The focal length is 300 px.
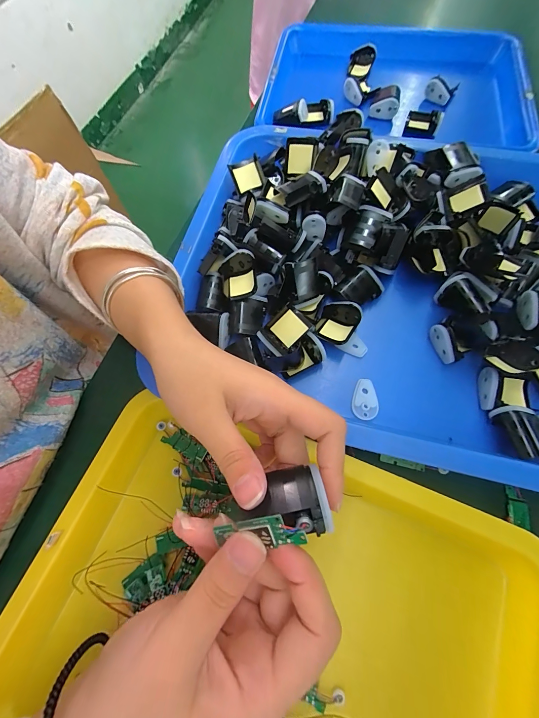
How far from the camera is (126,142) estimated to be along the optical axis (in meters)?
1.688

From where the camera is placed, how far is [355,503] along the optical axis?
23.3 cm

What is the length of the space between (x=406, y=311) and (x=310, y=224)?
0.423 ft

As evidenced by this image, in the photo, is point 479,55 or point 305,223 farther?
point 479,55

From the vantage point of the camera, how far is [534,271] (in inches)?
10.53

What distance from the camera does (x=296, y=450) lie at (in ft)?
0.545

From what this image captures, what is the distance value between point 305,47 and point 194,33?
2.297m

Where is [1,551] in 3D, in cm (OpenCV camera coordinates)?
(-19.6, 14.1, 21.8)

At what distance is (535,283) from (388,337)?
134 millimetres

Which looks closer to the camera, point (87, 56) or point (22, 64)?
point (22, 64)

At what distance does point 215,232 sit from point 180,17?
2.526 metres

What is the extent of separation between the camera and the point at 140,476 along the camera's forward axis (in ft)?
0.816

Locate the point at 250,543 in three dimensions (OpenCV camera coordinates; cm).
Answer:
(-0.8, 7.4, 12.0)

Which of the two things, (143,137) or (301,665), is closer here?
(301,665)

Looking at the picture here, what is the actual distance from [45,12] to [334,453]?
203.0cm

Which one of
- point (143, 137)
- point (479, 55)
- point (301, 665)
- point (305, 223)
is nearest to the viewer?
point (301, 665)

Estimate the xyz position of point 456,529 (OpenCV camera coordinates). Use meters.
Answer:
(0.129, 0.118, 0.207)

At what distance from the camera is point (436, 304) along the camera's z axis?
11.56 inches

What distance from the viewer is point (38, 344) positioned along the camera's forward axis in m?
0.234

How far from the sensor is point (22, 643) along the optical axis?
197mm

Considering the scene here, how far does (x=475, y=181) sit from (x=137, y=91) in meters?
2.191

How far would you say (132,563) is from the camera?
22.0 centimetres

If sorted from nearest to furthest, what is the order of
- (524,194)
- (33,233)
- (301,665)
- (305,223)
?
(301,665) < (33,233) < (305,223) < (524,194)
